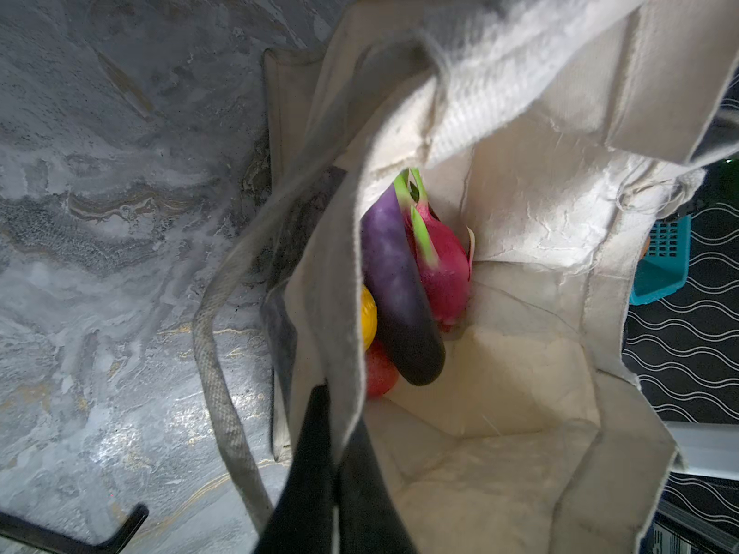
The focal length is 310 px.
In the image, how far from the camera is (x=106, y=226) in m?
0.209

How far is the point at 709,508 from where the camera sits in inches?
27.32

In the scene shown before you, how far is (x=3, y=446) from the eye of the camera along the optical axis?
7.46 inches

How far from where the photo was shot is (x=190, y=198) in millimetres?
239

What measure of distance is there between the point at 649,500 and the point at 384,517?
202 millimetres

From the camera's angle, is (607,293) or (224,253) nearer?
(224,253)

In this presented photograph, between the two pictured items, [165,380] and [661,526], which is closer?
[165,380]

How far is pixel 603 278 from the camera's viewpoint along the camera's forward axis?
288 mm

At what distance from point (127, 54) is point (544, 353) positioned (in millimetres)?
396

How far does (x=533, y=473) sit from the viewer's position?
0.221 meters

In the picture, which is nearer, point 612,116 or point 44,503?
point 612,116

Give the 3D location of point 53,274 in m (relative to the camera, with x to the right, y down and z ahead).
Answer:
(-0.219, -0.001, 0.195)

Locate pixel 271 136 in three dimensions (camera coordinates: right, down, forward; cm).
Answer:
(-9.1, -12.2, 27.3)

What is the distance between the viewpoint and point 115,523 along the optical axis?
23.2 centimetres

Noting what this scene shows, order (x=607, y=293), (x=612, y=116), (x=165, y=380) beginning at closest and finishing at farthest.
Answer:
(x=612, y=116) < (x=165, y=380) < (x=607, y=293)

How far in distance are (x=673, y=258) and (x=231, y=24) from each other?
81.1 cm

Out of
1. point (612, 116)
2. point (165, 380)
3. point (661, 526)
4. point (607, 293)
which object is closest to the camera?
point (612, 116)

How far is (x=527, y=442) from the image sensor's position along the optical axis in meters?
0.249

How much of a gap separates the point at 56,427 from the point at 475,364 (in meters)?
0.328

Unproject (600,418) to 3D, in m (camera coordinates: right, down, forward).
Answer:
(0.164, 0.095, 0.245)

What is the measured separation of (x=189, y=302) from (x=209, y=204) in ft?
0.258

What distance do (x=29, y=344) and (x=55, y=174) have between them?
110mm

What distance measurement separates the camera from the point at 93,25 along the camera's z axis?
193 mm
